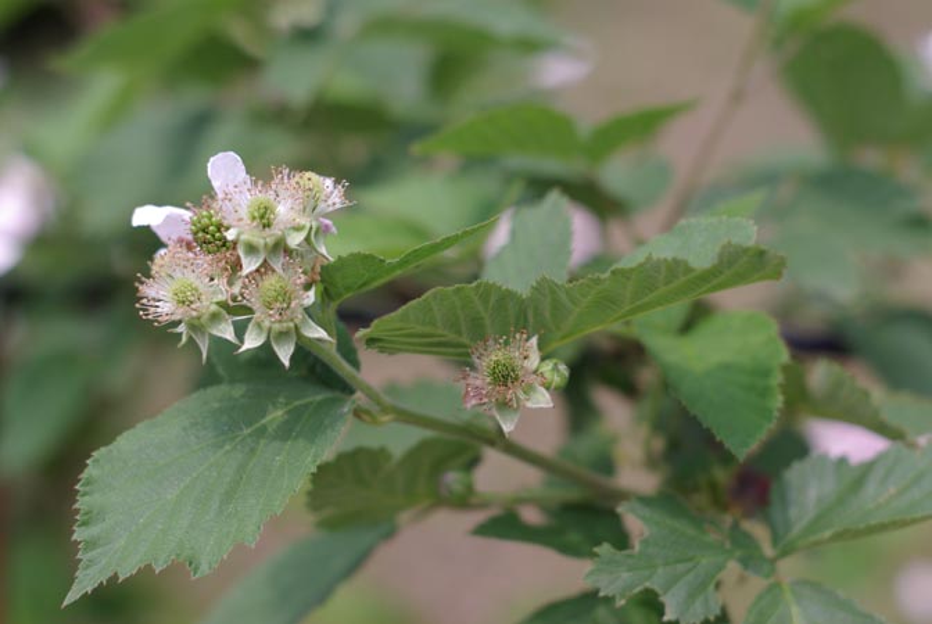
**Question:** Measure the width of the cluster of buds @ <240, 257> from the image.
(A) 2.4 centimeters (B) 3.8 centimeters (C) 5.9 centimeters
**Answer:** B

**Question:** Whats the length of the out-of-focus leaf @ <562, 302>
(A) 9.6 centimeters (B) 6.8 centimeters
**Answer:** B

**Question:** What is the depth value of the cluster of buds @ <240, 257>?
(A) 25.4 centimeters (B) 37.6 centimeters
**Answer:** A

